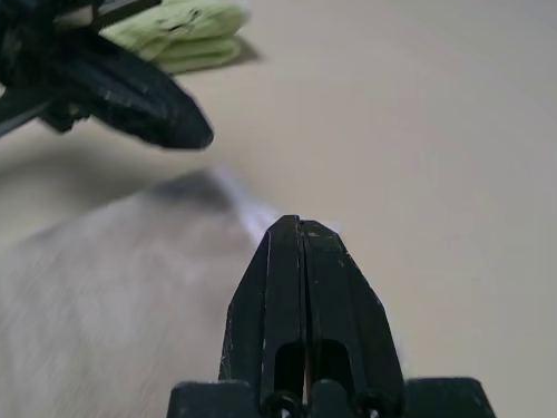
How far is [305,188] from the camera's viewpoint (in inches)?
11.64

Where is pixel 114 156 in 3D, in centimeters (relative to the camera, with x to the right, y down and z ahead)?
(-11.3, -3.6, 29.6)

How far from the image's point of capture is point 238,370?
74 millimetres

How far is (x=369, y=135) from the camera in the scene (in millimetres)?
357

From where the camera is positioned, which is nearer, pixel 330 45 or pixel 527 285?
pixel 527 285

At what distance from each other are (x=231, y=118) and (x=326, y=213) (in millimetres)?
124

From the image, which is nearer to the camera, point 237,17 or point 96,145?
point 96,145

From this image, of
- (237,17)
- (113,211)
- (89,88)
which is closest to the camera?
(89,88)

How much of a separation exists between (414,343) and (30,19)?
0.726 ft

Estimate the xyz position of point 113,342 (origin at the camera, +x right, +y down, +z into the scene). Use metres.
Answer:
(-0.074, 0.060, 0.194)

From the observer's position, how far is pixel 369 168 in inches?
12.64

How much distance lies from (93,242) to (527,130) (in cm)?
36.5

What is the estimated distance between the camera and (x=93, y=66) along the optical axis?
17.3 centimetres

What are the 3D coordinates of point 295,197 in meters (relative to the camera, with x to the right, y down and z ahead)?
(0.011, -0.007, 0.287)

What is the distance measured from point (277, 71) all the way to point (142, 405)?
13.09 inches

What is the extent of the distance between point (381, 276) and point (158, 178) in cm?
14.9

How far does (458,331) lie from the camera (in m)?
0.226

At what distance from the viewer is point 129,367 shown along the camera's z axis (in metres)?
0.187

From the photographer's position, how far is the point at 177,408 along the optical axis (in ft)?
0.204

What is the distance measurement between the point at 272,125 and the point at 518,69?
1.049 ft

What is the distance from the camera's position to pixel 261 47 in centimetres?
46.7

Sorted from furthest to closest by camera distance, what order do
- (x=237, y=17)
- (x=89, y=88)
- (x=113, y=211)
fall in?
(x=237, y=17)
(x=113, y=211)
(x=89, y=88)

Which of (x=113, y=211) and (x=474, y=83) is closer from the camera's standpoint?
(x=113, y=211)
